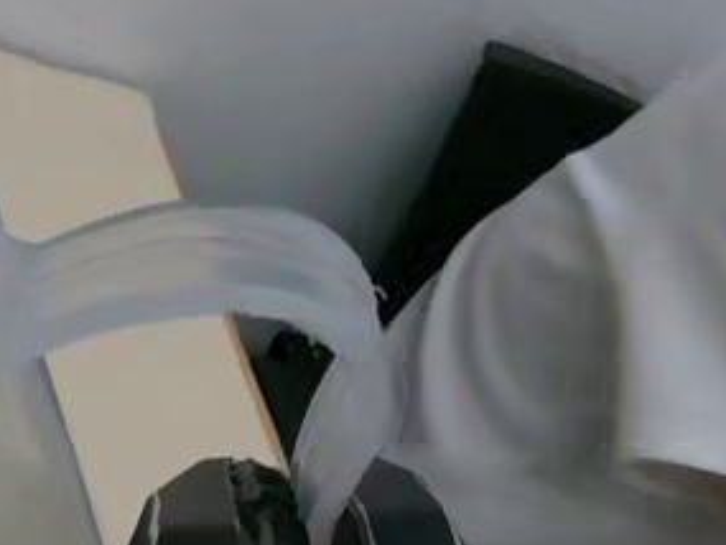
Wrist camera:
Who is nearer to the camera, the spot at (701, 444) or the spot at (599, 263)?
=> the spot at (701, 444)
Please report the distance between the lens and the spot at (518, 418).
=> 58.2 cm
quick q: the spot at (579, 510) under 86 cm from the cam? Answer yes or no.
=> yes
Range to the spot at (574, 500)?
=> 56.9 cm
Need depth of the spot at (133, 80) from the camera.
=> 64.2 cm
Find the distance between the spot at (564, 347) and the camera.
=> 56.2 cm
Distance, the spot at (574, 500) to the spot at (133, 80)?
=> 37.0 cm
